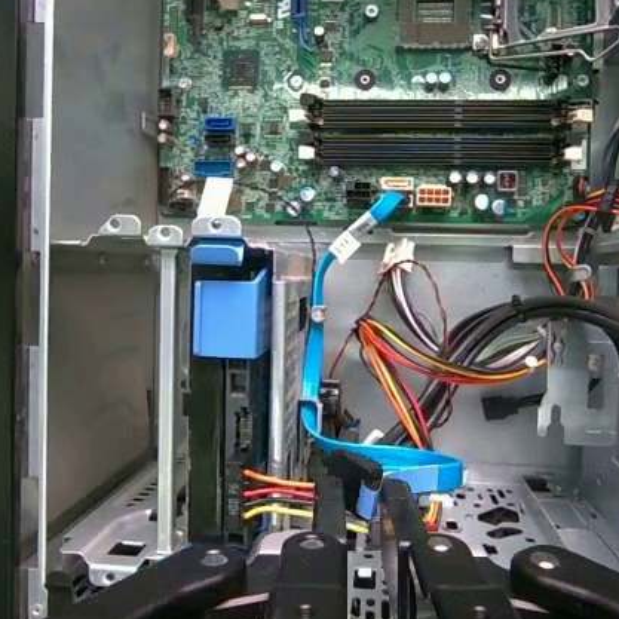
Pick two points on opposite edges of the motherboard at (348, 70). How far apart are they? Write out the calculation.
True span ≈ 24.0 cm
Edge pixels: (162, 70), (591, 70)
Apparent span = 591 - 162 = 429 px
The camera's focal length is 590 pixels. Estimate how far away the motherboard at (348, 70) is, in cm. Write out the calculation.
Distance = focal length × true span / apparent span = 590 × 24.0 / 429 = 33.0 cm
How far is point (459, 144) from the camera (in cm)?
31.9
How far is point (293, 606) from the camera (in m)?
0.088
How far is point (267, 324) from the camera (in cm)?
20.8
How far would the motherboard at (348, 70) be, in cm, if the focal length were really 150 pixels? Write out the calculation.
Distance = focal length × true span / apparent span = 150 × 24.0 / 429 = 8.4 cm
